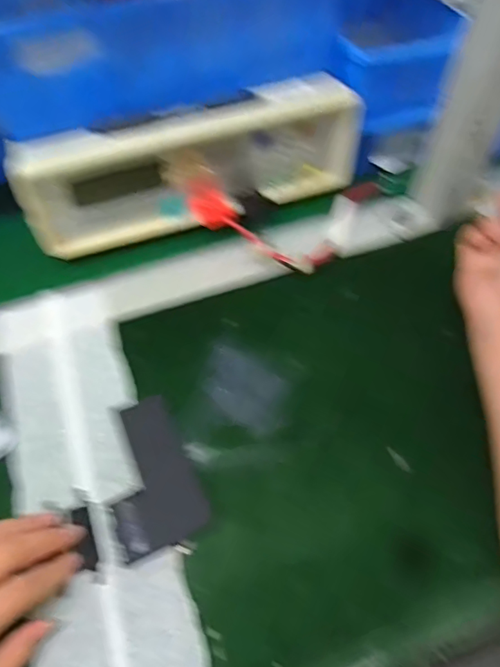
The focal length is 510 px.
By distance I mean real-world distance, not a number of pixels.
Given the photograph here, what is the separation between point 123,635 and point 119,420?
0.139m

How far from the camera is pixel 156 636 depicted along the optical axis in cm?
29.0

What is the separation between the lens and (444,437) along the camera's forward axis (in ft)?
1.152

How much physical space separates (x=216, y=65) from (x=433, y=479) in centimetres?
35.9

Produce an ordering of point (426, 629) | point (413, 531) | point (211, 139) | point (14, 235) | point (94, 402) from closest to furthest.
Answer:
point (426, 629), point (413, 531), point (94, 402), point (211, 139), point (14, 235)

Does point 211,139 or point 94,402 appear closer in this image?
point 94,402

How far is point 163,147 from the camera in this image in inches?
16.39

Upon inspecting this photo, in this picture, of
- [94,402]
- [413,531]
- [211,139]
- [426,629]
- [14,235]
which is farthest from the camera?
[14,235]

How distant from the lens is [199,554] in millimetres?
317

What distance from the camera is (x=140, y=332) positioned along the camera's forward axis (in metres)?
0.421

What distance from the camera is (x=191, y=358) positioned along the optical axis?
0.403 m

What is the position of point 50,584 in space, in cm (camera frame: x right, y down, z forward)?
(-11.7, 14.8, 29.4)

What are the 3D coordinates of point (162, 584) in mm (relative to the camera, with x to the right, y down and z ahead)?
(-53, 153, 306)

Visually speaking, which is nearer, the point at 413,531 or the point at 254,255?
the point at 413,531

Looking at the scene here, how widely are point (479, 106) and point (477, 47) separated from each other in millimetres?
40

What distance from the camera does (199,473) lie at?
1.143ft

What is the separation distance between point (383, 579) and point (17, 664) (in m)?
0.212

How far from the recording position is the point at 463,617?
29.5cm

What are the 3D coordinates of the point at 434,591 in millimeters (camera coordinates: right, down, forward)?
(110, 154, 303)

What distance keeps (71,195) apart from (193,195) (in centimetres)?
10.4

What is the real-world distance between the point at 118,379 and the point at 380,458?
201 millimetres

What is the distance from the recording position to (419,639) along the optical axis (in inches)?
11.41

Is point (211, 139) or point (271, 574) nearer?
point (271, 574)
